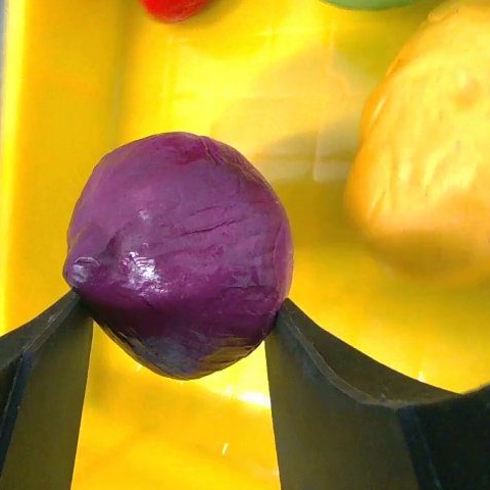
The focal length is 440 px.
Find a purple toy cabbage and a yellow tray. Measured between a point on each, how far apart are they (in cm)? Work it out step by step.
Purple toy cabbage: pixel (179, 262), depth ≈ 10.9 cm
Yellow tray: pixel (254, 76), depth ≈ 19.8 cm
Gap across the image ≈ 8.5 cm
Depth gap = 19.8 - 10.9 = 8.9 cm
Distance = sqrt(gap across the image^2 + depth gap^2) = sqrt(8.5^2 + 8.9^2) = 12.3 cm
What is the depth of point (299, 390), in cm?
9.3
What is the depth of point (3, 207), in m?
0.191
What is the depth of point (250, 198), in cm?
11.5
